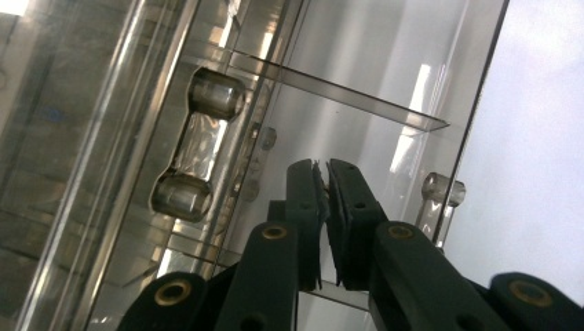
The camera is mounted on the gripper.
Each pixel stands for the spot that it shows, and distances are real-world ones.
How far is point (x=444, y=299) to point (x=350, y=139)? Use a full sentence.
Point (x=444, y=299) and point (x=350, y=139) sit about 4.3in from each other.
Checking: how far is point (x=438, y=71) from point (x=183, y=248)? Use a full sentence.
distance from point (x=438, y=71) to point (x=183, y=248) is roughly 6.3in
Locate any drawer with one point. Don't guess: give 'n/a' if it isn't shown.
(x=345, y=88)
